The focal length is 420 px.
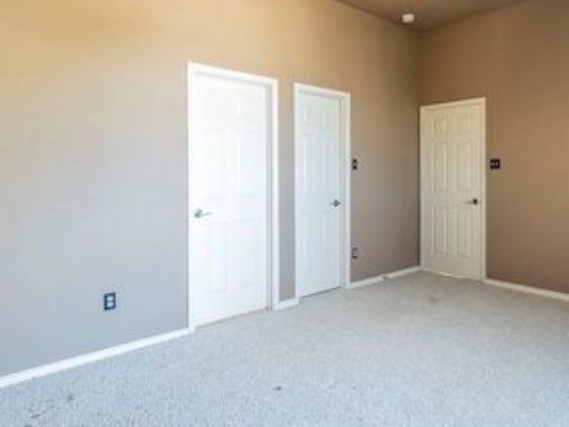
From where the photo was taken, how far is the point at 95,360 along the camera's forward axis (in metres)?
3.05

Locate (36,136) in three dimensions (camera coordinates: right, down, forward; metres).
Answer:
(-1.46, -0.49, 2.77)

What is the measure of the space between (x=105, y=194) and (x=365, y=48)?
3.00m

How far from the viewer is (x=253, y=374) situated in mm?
2727

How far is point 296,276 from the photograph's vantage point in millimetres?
4052

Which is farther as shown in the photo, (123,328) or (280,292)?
(280,292)

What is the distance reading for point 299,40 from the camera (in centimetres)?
392

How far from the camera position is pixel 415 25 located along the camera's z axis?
466 cm

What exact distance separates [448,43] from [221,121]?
2.88m

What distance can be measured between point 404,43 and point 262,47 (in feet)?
6.67

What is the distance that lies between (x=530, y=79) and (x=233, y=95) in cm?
291

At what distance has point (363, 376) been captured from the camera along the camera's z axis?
2.60 meters

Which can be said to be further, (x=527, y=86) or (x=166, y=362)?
(x=527, y=86)

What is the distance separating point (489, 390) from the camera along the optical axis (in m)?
2.33

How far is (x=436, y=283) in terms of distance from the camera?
14.7ft

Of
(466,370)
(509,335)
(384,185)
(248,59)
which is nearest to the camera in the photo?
(466,370)

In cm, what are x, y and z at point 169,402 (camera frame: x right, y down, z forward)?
(-58, 100, 247)

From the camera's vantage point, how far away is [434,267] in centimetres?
497

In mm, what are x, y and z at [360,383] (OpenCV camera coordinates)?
(463, 975, 2516)

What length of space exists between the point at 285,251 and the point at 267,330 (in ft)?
2.57

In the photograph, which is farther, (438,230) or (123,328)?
(438,230)

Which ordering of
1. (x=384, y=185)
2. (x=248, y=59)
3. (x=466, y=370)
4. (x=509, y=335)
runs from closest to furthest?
(x=466, y=370) → (x=509, y=335) → (x=248, y=59) → (x=384, y=185)

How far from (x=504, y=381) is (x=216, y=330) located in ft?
6.87
